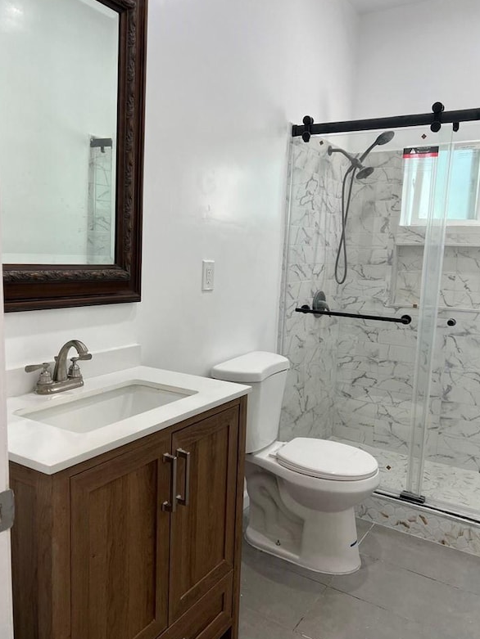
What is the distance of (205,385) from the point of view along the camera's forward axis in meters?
1.61

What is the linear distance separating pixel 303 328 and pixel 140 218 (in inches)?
55.4

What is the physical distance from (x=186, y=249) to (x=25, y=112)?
785mm

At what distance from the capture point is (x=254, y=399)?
2.13 m

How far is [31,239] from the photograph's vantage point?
143 cm

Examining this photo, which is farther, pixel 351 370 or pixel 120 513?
pixel 351 370

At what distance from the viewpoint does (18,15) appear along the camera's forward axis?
133 cm

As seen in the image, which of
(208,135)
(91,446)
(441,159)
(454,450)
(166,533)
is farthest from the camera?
(454,450)

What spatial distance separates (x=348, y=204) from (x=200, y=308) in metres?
1.14

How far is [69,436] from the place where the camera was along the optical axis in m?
1.13

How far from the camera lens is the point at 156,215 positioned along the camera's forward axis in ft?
6.06

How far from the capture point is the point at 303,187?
2.78 meters

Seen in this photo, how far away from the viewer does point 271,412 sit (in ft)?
7.44

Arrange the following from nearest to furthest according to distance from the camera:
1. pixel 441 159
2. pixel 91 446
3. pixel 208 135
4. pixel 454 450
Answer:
pixel 91 446 < pixel 208 135 < pixel 441 159 < pixel 454 450

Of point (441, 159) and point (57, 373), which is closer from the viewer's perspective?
point (57, 373)

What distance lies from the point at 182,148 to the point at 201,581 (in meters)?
1.45

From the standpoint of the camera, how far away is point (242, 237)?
2.38 metres

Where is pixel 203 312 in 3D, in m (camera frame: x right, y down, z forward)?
(-0.15, -0.03, 2.16)

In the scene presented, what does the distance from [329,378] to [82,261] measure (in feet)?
6.22

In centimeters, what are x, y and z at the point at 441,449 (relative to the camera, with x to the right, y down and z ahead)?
(115, 75, 304)

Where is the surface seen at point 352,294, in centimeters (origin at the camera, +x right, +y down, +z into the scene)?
(61, -14, 287)

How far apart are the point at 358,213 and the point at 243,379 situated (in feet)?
3.96

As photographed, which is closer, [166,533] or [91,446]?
[91,446]
